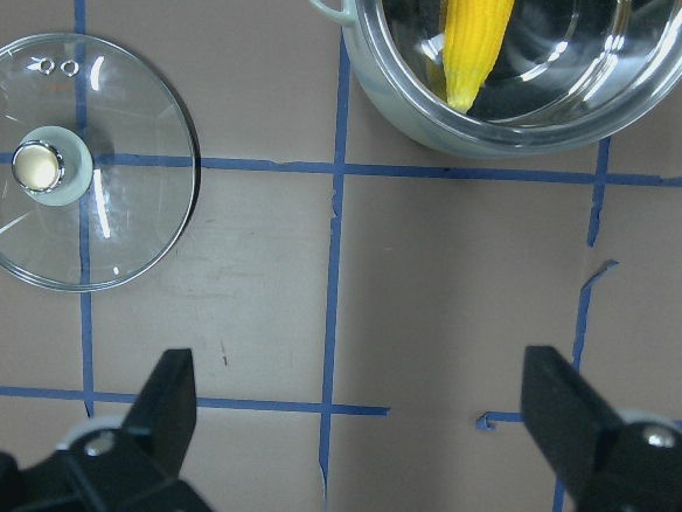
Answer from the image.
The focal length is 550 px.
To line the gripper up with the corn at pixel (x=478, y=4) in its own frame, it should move 9.5 centimeters right and 14.7 centimeters up.
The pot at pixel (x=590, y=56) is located 37.2 centimeters from the end effector's fingertips.
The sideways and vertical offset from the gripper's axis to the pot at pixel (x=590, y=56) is 19.3 centimeters right and 11.5 centimeters up.
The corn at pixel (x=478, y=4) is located 31.5 centimeters from the end effector's fingertips.
